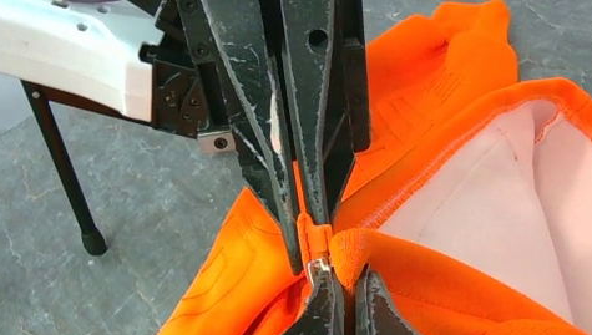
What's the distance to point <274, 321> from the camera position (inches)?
~13.7 in

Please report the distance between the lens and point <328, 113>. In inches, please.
~8.7 in

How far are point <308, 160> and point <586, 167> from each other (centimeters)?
~24.4 cm

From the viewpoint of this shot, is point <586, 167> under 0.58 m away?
yes

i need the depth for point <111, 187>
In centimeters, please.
~59.5 cm

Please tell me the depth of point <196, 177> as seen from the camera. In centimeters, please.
~54.0 cm

